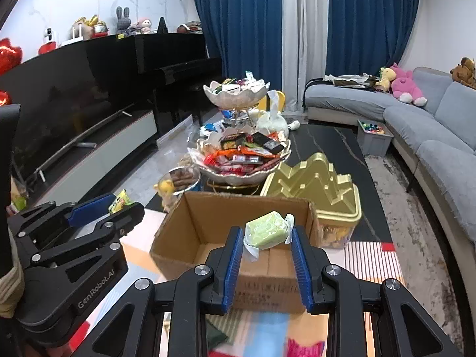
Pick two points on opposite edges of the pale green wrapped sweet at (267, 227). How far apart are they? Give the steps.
Real size ~ 2.0 cm
Edges: (262, 216), (275, 245)
Size in pixels = sqrt((275 - 262)**2 + (245 - 216)**2) = 32 px
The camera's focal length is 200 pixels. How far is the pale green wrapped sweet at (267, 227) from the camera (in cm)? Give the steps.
Depth = focal length * real size / size in pixels = 200 * 2.0 / 32 = 12.5 cm
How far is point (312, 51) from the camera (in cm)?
213.2
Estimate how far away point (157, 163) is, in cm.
152.2
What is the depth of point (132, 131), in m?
1.294
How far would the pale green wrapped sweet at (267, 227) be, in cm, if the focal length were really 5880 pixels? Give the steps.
Depth = focal length * real size / size in pixels = 5880 * 2.0 / 32 = 367.5 cm
